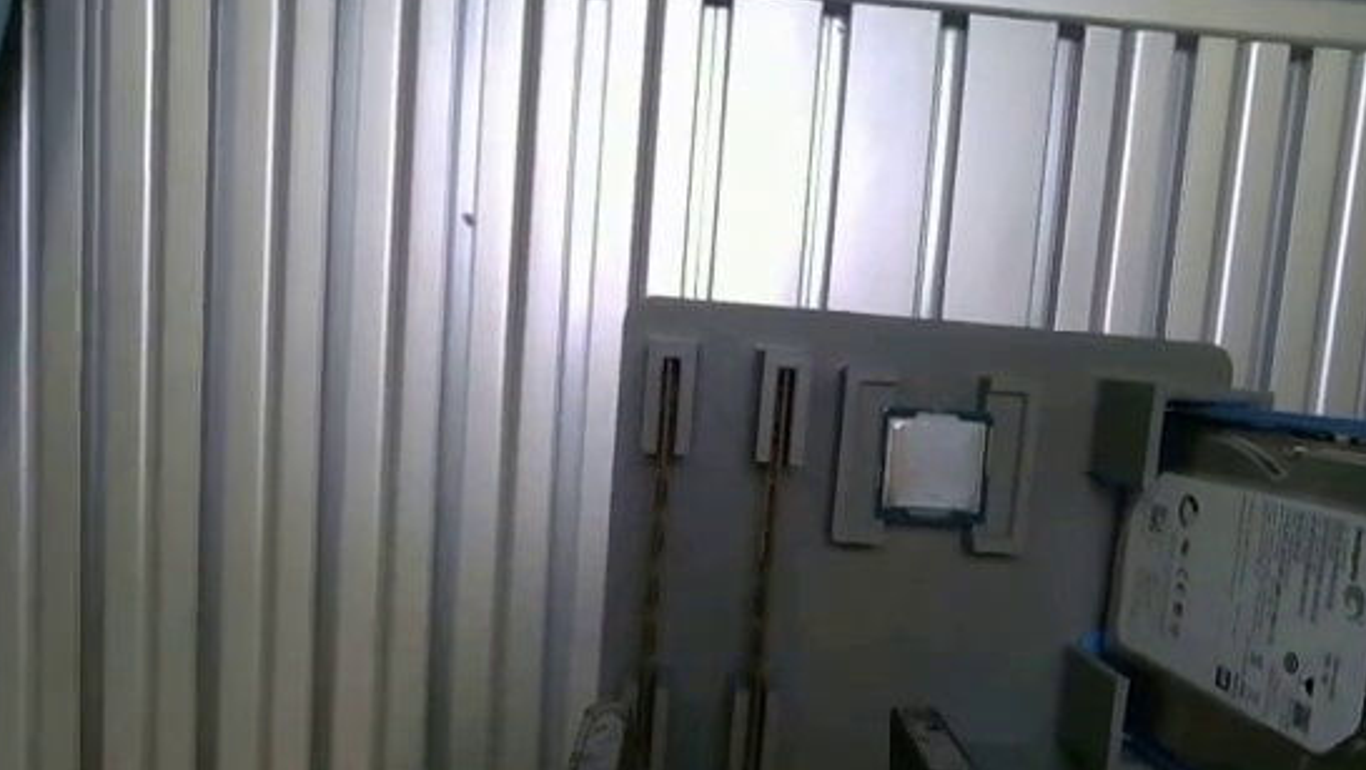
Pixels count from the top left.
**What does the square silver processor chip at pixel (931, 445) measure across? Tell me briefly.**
I'd estimate 3.3 centimeters.

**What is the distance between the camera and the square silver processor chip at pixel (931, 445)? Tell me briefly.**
It's roughly 31.9 centimeters from the lens.

